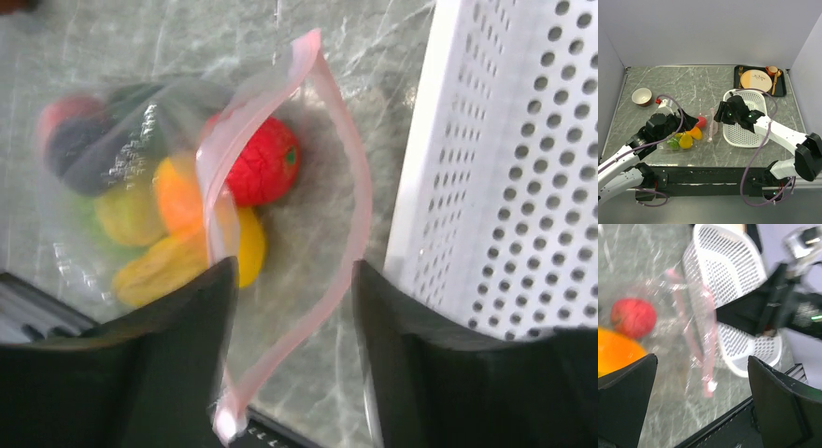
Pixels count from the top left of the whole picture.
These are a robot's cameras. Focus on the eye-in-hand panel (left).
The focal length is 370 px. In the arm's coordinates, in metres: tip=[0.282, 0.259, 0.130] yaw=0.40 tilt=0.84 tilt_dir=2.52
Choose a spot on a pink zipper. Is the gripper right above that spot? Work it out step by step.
Pink zipper: pixel (362, 201)
Spot straight below the gripper: (389, 220)
Offset right in the image ≈ -0.020 m
Offset up in the image ≈ 0.013 m
Image right, in the arm's axes = (cos(yaw), sin(yaw)) = (cos(0.40), sin(0.40)) = (0.921, 0.389)
Image up, in the arm's axes = (-sin(yaw), cos(yaw)) = (-0.389, 0.921)
Move = offset right × image right + offset up × image up = -0.020 × (0.921, 0.389) + 0.013 × (-0.389, 0.921) = (-0.023, 0.004) m
Target = tip + move = (0.282, 0.259) + (-0.023, 0.004) = (0.259, 0.263) m
Distance to move = √((-0.023)² + 0.004²) = 0.023 m
Lined up (within 0.02 m)? 0.023 ≥ 0.02, so no
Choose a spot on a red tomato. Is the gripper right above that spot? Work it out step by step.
Red tomato: pixel (264, 161)
Spot straight below the gripper: (389, 220)
Offset right in the image ≈ -0.065 m
Offset up in the image ≈ 0.042 m
Image right, in the arm's axes = (cos(yaw), sin(yaw)) = (cos(0.40), sin(0.40)) = (0.921, 0.389)
Image up, in the arm's axes = (-sin(yaw), cos(yaw)) = (-0.389, 0.921)
Move = offset right × image right + offset up × image up = -0.065 × (0.921, 0.389) + 0.042 × (-0.389, 0.921) = (-0.076, 0.013) m
Target = tip + move = (0.282, 0.259) + (-0.076, 0.013) = (0.206, 0.272) m
Distance to move = √((-0.076)² + 0.013²) = 0.077 m
Lined up (within 0.02 m)? 0.077 ≥ 0.02, so no
